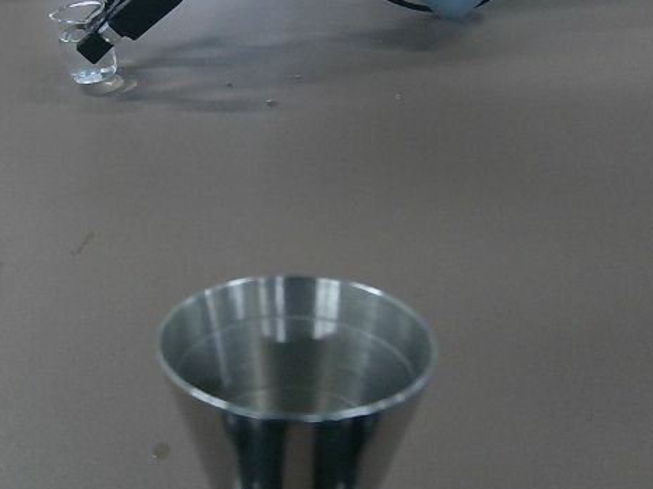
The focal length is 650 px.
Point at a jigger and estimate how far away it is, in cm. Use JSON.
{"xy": [297, 375], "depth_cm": 13.8}
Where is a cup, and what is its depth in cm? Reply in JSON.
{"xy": [99, 78], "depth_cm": 60.0}
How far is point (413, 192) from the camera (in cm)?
44.3
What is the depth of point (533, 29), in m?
0.597
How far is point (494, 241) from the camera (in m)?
0.400
